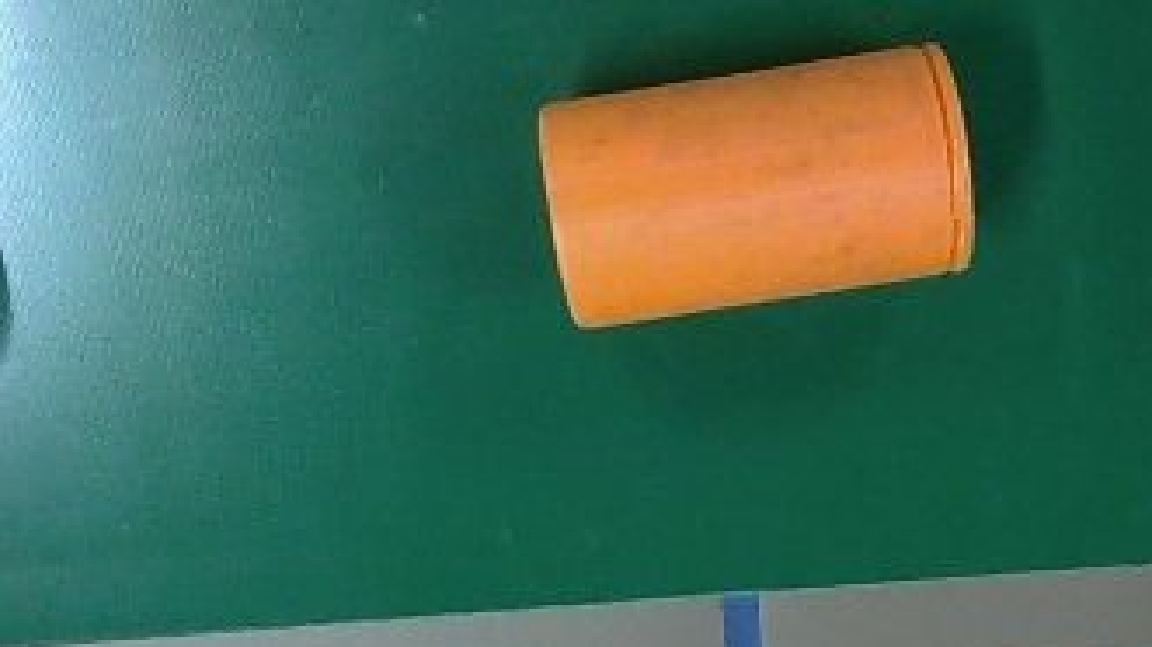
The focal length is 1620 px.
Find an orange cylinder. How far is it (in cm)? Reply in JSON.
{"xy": [795, 179], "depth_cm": 31.6}
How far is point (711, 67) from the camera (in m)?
0.340
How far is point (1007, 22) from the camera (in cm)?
33.8
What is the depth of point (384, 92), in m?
0.339
